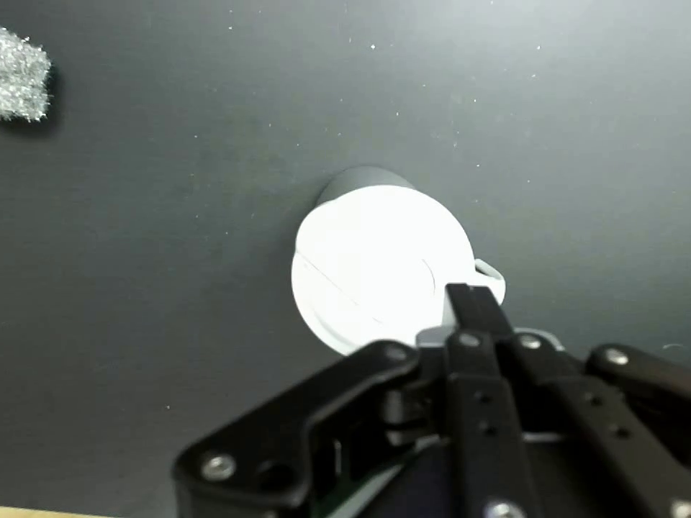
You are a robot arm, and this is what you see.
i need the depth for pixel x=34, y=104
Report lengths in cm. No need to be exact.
Looks like 43 centimetres.
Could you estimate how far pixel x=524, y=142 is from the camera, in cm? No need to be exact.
Its depth is about 47 centimetres.
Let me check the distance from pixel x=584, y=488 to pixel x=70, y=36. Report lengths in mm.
Approximately 512 millimetres.
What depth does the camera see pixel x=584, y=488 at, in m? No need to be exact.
Roughly 0.08 metres.
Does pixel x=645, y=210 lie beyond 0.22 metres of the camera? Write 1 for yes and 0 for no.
1
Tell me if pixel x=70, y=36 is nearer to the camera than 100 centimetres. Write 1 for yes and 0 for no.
1
